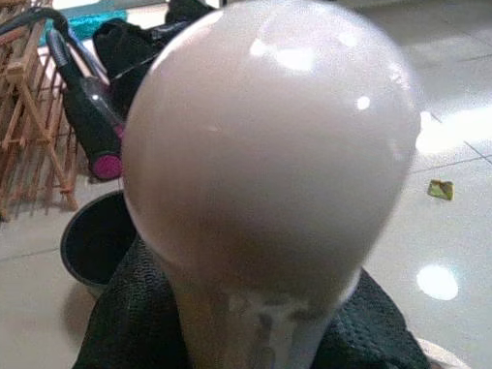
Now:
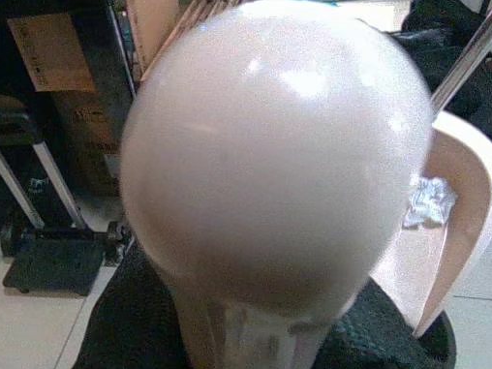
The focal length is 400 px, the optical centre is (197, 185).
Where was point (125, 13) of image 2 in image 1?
out of view
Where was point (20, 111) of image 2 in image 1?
out of view
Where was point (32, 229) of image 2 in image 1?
out of view
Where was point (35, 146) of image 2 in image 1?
out of view
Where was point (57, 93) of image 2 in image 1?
out of view
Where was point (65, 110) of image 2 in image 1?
out of view
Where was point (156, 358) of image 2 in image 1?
on the gripper
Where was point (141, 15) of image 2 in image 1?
out of view
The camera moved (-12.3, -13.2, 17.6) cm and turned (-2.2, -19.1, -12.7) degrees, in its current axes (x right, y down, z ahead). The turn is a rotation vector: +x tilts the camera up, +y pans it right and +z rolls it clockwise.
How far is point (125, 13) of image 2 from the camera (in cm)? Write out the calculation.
Same point in image 1: out of view, so can't triangulate
Depth by eye ≈ 73.5 cm
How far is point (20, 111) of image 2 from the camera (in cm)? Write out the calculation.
Same point in image 1: out of view, so can't triangulate
Depth by eye ≈ 78.8 cm
